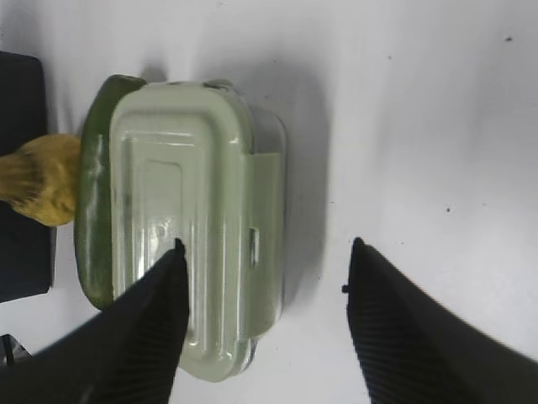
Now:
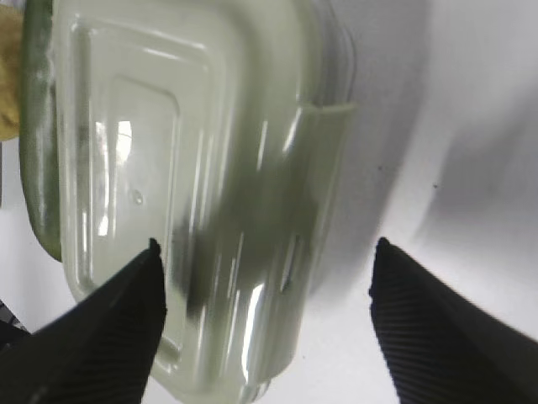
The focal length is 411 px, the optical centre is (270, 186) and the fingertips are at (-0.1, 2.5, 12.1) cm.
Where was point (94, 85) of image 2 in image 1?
[134, 169]
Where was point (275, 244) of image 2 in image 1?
[239, 235]
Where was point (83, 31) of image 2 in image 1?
[128, 140]
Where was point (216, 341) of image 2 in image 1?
[215, 310]
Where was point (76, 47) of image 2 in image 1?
[124, 149]
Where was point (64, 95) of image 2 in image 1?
[116, 178]
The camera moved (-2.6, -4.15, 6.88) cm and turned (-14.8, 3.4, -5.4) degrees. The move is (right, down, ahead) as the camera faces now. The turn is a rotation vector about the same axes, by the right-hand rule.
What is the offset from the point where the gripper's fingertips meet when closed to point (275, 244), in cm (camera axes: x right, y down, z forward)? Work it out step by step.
In image 1: (239, 235)
Lens distortion: small
With the camera's turn undone = (239, 235) rotated by (14.8, -3.4, 5.4) degrees = (215, 124)
Shift in y = 124 - 244 = -120 px
Pixels from centre = 124 - 186 = -62 px
Depth = (focal length * move down - pixels from centre * move ahead) / shift = (411 * (-4.15) - (-62) * 6.88) / (-120) = (-1705.65 - (-426.56)) / (-120) = -1279.09 / (-120) = 10.7 cm
Right of the camera = (x - centre x) * depth / focal length = (275 - 270) * 10.7 / 411 = 0.1 cm
Down from the camera = (y - centre y) * depth / focal length = (244 - 186) * 10.7 / 411 = 1.5 cm
Offset = (right, down, depth) - fingertips = (0.1, 1.5, 10.7) - (-0.1, 2.5, 12.1) = (0.2, -1.0, -1.4) cm
Between the fingers? maybe
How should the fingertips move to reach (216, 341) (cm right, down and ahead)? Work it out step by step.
In image 1: (215, 310)
Lens distortion: small
With the camera's turn undone = (215, 310) rotated by (14.8, -3.4, 5.4) degrees = (186, 194)
Shift in y = 194 - 341 = -147 px
Pixels from centre = 194 - 186 = 8 px
Depth = (focal length * move down - pixels from centre * move ahead) / shift = (411 * (-4.15) - 8 * 6.88) / (-147) = (-1705.65 - 55.04) / (-147) = -1760.69 / (-147) = 12.0 cm
Right of the camera = (x - centre x) * depth / focal length = (216 - 270) * 12.0 / 411 = -1.6 cm
Down from the camera = (y - centre y) * depth / focal length = (341 - 186) * 12.0 / 411 = 4.5 cm
Offset = (right, down, depth) - fingertips = (-1.6, 4.5, 12.0) - (-0.1, 2.5, 12.1) = (-1.5, 2.0, -0.1) cm
Between the fingers? maybe
